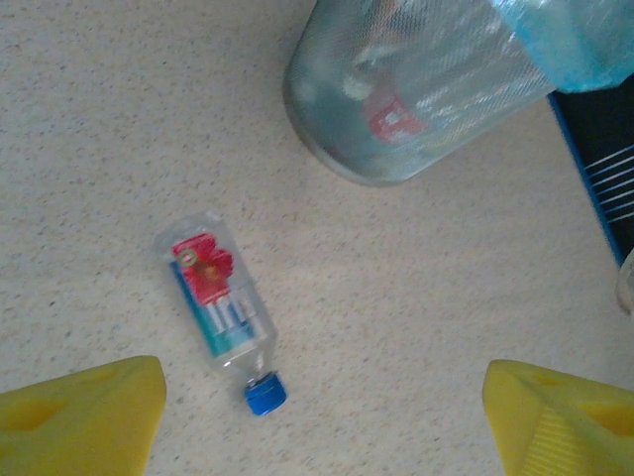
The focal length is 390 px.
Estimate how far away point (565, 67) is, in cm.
24.8
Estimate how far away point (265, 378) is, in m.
0.298
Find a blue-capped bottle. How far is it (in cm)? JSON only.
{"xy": [220, 307], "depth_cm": 28.6}
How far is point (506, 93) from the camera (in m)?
0.297
